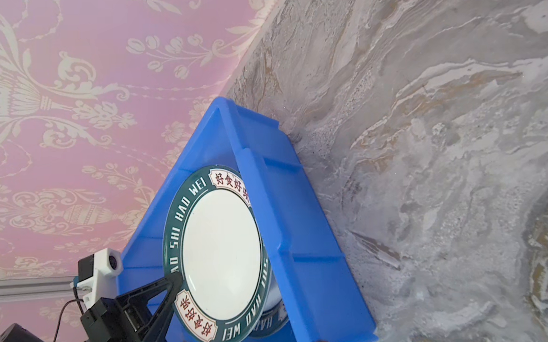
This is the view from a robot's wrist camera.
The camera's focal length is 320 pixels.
How far away does the spot at (205,10) sit from the point where this was shot? Reply in plain English.
Answer:
Somewhere near 0.424 m.
What's the camera depth reading for the spot at (502,300)? Reply in plain English.
Answer:
Looks like 0.212 m.
Which is farther out, the spot at (365,337) or the spot at (28,278)? Reply in plain English.
Answer:
That's the spot at (28,278).
Need depth of the spot at (211,12) from the camera. Reply in plain English.
Answer:
Estimated at 0.429 m.
From the spot at (211,12), how far is the spot at (438,135)? Reply in plain English.
Answer:
Close to 0.325 m.
What's the depth of the spot at (438,135) in this frame? Reply in plain English.
Answer:
Depth: 0.255 m.
How far into the scene is the spot at (65,318), counting from the camera? Reply in plain English.
Answer:
About 0.811 m.
